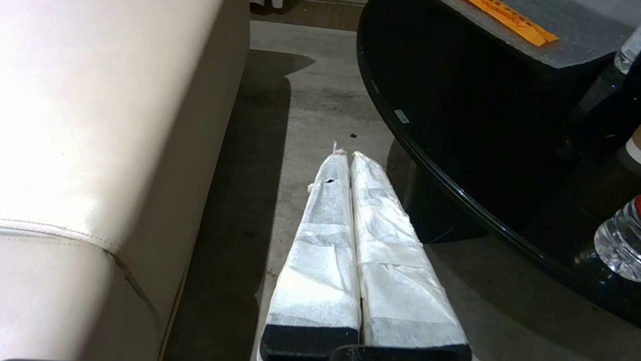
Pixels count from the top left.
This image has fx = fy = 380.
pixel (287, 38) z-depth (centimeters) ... 140.6
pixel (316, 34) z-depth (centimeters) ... 145.1
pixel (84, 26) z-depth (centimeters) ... 54.1
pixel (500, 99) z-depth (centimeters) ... 54.0
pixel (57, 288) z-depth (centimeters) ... 31.4
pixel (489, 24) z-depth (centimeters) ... 67.6
